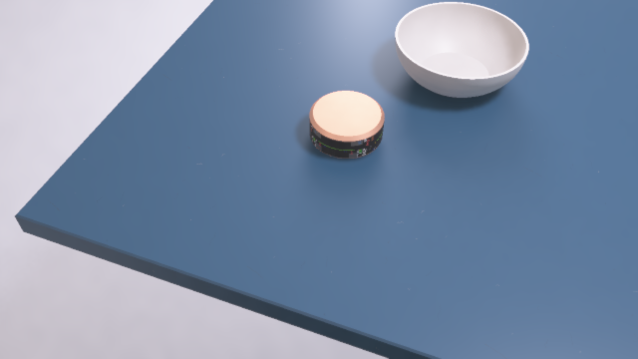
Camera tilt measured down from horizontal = 47 degrees
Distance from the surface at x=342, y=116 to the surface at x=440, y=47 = 221 mm
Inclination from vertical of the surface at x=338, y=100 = 90 degrees
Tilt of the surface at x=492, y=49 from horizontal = 47 degrees
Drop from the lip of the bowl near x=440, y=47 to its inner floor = 54 mm
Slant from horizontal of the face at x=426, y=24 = 65 degrees
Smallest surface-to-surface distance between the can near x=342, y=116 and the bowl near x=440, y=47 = 63 mm
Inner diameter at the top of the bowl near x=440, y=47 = 156 mm
